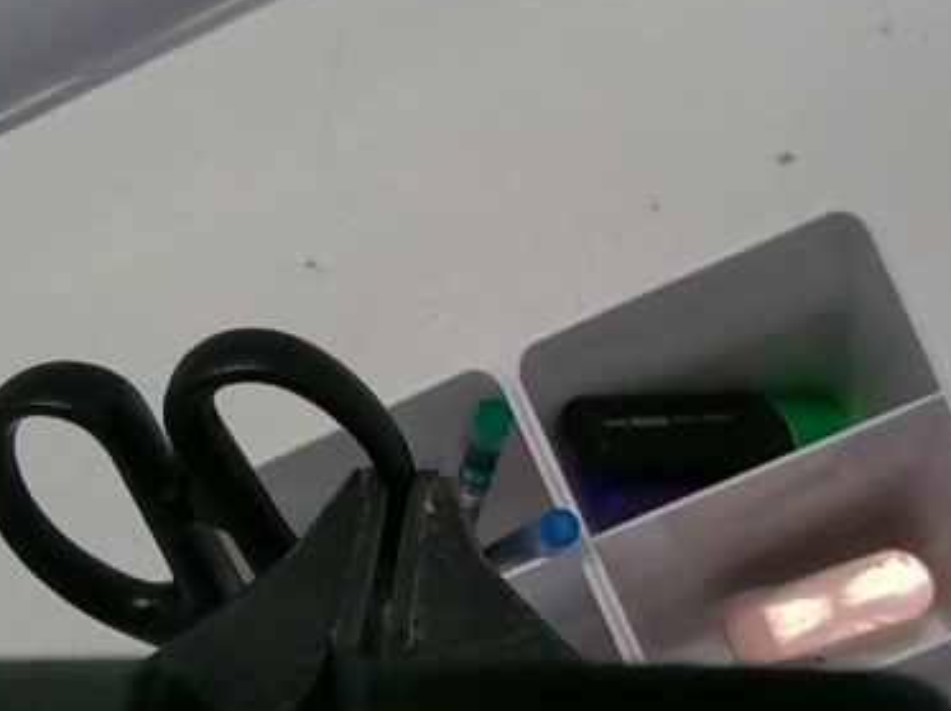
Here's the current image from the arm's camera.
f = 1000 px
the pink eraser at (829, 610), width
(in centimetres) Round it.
2 centimetres
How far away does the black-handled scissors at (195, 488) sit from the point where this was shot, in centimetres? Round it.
15 centimetres
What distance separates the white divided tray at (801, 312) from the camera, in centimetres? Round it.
28 centimetres
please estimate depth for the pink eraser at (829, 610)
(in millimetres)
297 millimetres
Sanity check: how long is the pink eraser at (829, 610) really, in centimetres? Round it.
6 centimetres
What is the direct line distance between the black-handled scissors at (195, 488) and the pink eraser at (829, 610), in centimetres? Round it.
22 centimetres
